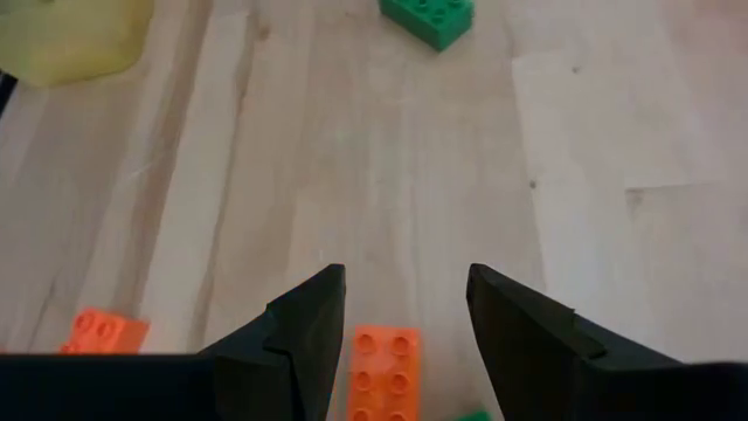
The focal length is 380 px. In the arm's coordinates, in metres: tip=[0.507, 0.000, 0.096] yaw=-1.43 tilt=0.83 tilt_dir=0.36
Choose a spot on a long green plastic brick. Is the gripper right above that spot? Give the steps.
Long green plastic brick: pixel (437, 19)
Going straight down, the gripper lands at: (437, 326)
Gap right in the picture ≈ 0.015 m
Gap up in the picture ≈ 0.188 m
Picture right, in the arm's axes = (cos(yaw), sin(yaw)) = (cos(-1.43), sin(-1.43)) = (0.140, -0.990)
Picture up, in the arm's axes = (-sin(yaw), cos(yaw)) = (0.990, 0.140)
Move = gap right × picture right + gap up × picture up = 0.015 × (0.140, -0.990) + 0.188 × (0.990, 0.140) = (0.188, 0.011) m
Target = tip + move = (0.507, 0.000) + (0.188, 0.011) = (0.695, 0.011) m
Distance to move = √(0.188² + 0.011²) = 0.188 m
Lined up (within 0.02 m)? 0.188 ≥ 0.02, so no
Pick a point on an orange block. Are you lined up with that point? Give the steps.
Orange block: pixel (386, 361)
Going straight down, the gripper lands at: (437, 326)
Gap right in the picture ≈ -0.023 m
Gap up in the picture ≈ -0.018 m
Picture right, in the arm's axes = (cos(yaw), sin(yaw)) = (cos(-1.43), sin(-1.43)) = (0.140, -0.990)
Picture up, in the arm's axes = (-sin(yaw), cos(yaw)) = (0.990, 0.140)
Move = gap right × picture right + gap up × picture up = -0.023 × (0.140, -0.990) + (-0.018) × (0.990, 0.140) = (-0.021, 0.020) m
Target = tip + move = (0.507, 0.000) + (-0.021, 0.020) = (0.486, 0.020) m
Distance to move = √((-0.021)² + 0.020²) = 0.029 m
Lined up (within 0.02 m)? 0.029 ≥ 0.02, so no
